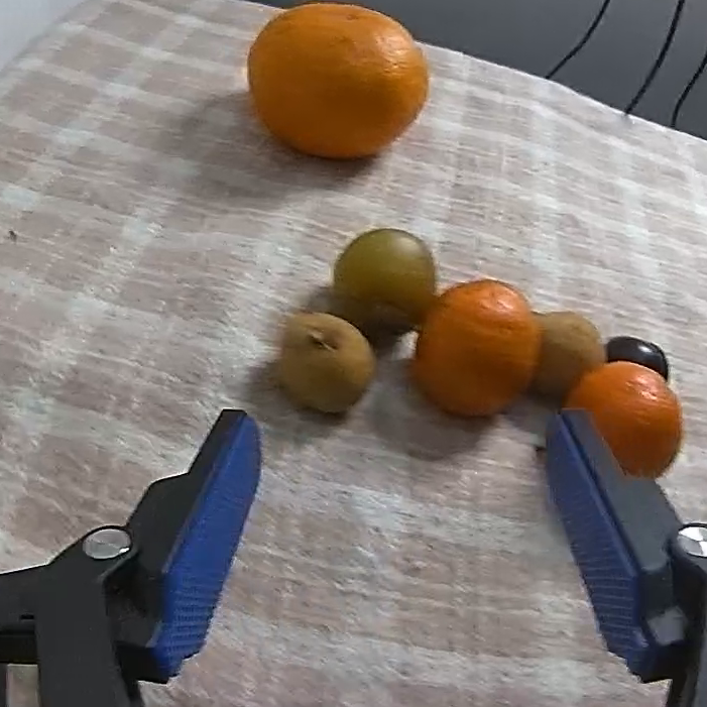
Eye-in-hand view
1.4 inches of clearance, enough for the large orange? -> no
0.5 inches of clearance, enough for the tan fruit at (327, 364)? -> no
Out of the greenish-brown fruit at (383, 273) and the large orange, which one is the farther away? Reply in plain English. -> The large orange, it's more distant.
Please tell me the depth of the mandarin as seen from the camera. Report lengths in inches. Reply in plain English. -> 6.5 inches from the camera.
